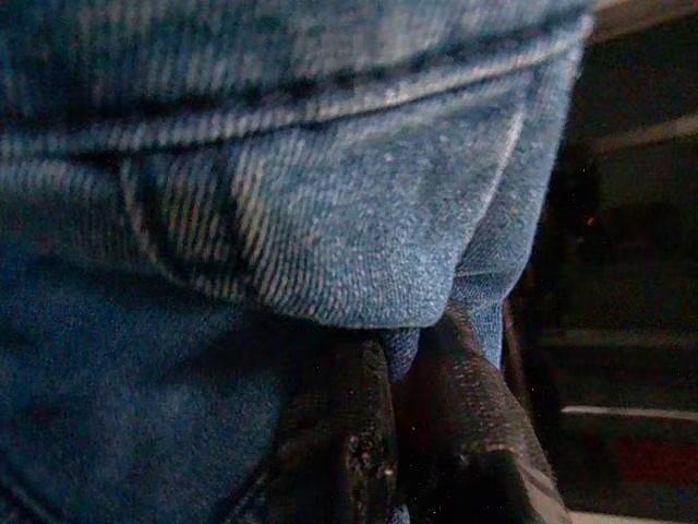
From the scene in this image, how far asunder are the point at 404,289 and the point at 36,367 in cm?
8.3

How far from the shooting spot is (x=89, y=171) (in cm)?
5.7

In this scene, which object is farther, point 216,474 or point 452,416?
point 216,474

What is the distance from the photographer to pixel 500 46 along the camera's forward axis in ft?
0.184

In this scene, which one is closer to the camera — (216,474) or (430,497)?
(430,497)

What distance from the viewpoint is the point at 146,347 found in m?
0.092

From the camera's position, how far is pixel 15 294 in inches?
3.52

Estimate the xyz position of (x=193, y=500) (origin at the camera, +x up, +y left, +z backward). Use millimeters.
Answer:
(-52, 33, -93)

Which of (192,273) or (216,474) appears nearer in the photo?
(192,273)

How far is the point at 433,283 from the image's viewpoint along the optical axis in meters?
0.066

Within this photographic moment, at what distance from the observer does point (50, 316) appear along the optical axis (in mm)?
91

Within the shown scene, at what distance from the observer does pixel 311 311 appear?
0.061 metres

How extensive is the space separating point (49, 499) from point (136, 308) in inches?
1.87

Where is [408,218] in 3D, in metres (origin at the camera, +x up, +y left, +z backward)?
(0.005, -0.008, -0.061)

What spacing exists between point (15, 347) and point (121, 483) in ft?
0.120

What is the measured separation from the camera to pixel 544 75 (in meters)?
0.061

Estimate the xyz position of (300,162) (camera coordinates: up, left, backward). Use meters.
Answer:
(0.012, 0.006, -0.055)

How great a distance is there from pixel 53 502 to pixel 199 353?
4.6 cm

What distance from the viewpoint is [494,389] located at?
6.2cm
